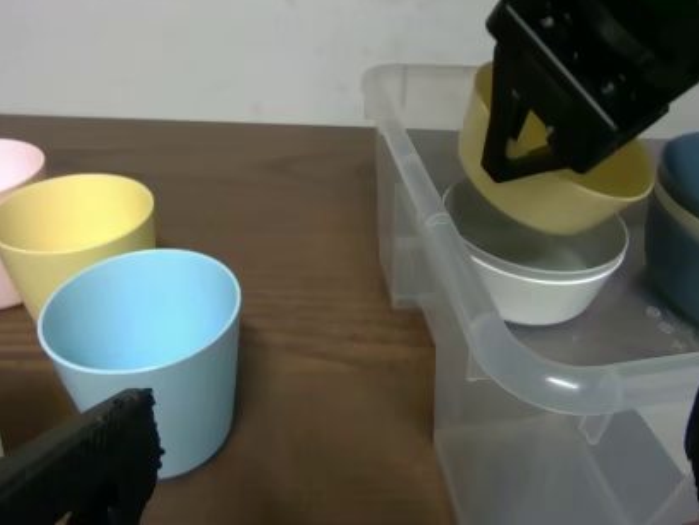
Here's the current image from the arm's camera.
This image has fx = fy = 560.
If you pull the container seen at [566, 395] toward the centre of the photo, on which side of it are you, left or right?
Answer: left
If the container seen at [566, 395] were pushed sideways toward the image's nearest edge, would it go left or right?
Answer: right
